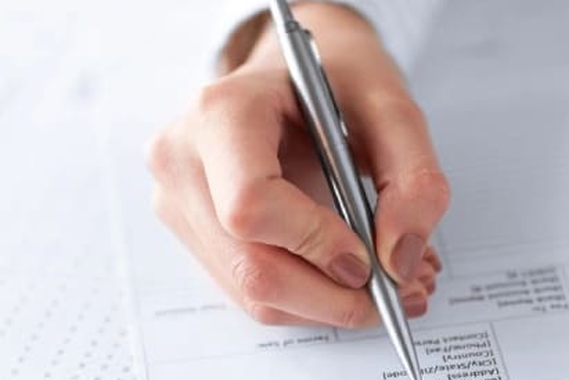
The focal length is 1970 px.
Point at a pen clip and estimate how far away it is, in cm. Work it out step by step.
Pixel: (326, 81)
Endpoints: (306, 31), (346, 137)
Span in the image = sqrt((346 - 306)^2 + (137 - 31)^2) = 113 px
Physical span ≈ 3.4 cm
Distance from the camera = focal length * physical span / span in the image = 1970 * 3.4 / 113 = 59.3 cm
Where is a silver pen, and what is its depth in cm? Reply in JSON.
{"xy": [341, 171], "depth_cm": 57.2}
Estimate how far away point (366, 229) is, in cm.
56.6
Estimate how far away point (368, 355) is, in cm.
57.1
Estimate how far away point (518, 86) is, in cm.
71.6
